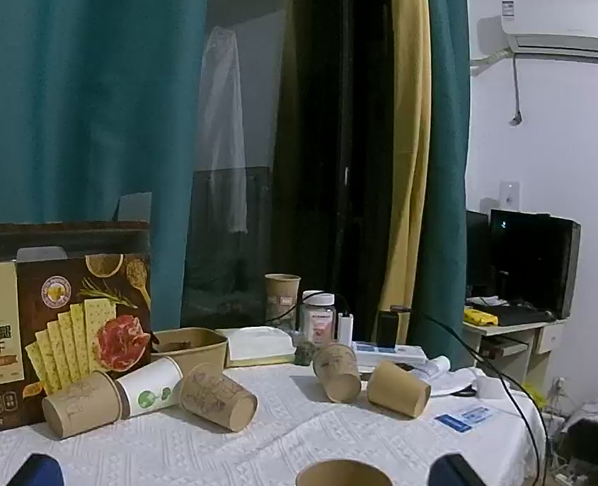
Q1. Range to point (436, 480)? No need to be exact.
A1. Approximately 10 cm

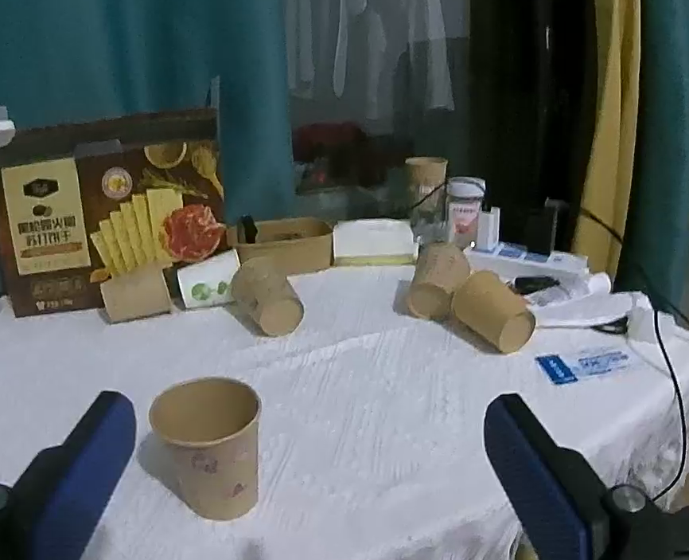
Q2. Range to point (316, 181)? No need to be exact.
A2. Approximately 128 cm

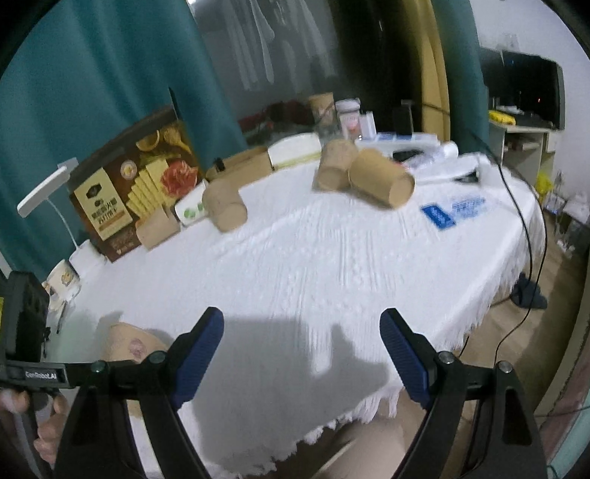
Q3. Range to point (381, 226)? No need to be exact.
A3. Approximately 29 cm

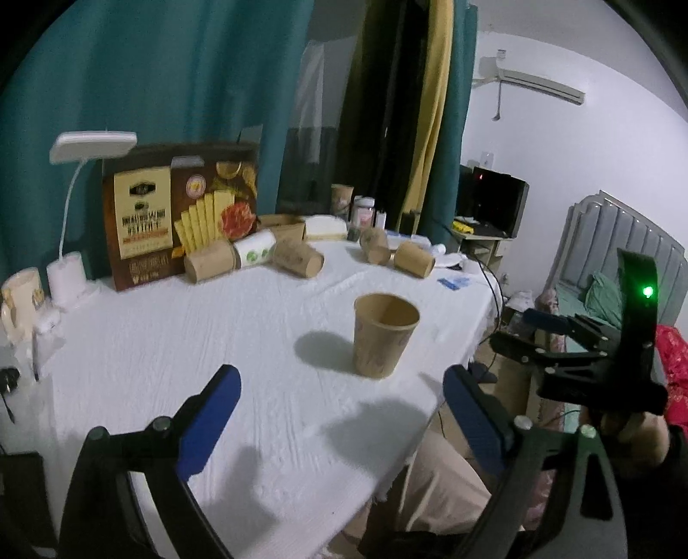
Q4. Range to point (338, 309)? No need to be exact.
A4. Approximately 41 cm

